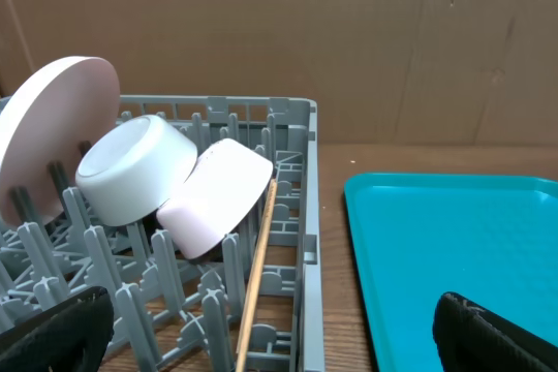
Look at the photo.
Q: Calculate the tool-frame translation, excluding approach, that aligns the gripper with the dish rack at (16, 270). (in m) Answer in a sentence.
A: Move the gripper 0.246 m left and 0.139 m down.
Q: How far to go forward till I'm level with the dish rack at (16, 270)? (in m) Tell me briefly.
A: 0.178 m forward.
